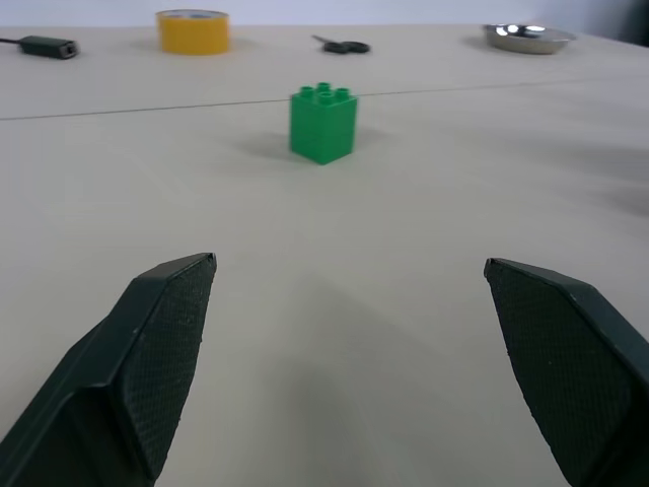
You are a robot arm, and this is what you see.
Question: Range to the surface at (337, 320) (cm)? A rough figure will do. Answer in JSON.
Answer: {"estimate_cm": 14}

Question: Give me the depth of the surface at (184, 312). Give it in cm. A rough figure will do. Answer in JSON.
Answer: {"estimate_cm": 8}

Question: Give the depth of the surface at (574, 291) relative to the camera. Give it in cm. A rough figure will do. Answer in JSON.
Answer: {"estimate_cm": 7}

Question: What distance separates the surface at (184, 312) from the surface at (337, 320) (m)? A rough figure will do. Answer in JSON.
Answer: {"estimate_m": 0.07}

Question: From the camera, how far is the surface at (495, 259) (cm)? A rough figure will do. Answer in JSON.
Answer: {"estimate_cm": 10}

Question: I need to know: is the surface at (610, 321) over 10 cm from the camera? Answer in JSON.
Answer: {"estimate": false}

